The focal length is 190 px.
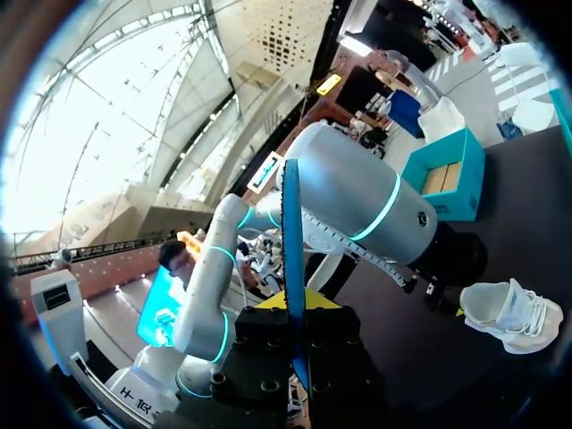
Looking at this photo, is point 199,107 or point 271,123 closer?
point 199,107

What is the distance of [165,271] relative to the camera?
3.760 ft

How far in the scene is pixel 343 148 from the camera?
0.550 ft

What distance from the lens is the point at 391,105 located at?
234.8cm

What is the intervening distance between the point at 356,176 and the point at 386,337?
0.564m

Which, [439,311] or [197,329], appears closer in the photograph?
[197,329]

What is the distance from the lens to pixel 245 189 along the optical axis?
7.200m

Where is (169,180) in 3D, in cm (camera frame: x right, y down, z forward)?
(-397.6, -122.8, 473.3)

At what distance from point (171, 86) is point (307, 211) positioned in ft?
16.415

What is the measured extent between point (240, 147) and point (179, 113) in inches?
113.45

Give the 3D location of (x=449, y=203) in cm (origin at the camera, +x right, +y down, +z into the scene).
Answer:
(44.8, -4.9, 42.6)

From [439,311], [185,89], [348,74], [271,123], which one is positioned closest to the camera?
[439,311]

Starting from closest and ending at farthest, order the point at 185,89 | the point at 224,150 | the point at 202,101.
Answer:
the point at 185,89 → the point at 202,101 → the point at 224,150

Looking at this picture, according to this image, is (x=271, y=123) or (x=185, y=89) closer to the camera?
(x=185, y=89)

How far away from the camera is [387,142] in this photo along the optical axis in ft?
13.527

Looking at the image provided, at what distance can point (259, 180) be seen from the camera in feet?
23.565

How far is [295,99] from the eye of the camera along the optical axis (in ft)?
19.889

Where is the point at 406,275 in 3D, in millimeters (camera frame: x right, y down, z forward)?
(385, 199, 572)

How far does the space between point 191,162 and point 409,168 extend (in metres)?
6.252

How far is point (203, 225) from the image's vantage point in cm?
715.4

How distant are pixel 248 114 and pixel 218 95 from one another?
1.472m

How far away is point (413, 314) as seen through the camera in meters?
0.437

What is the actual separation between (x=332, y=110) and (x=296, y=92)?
153.5cm
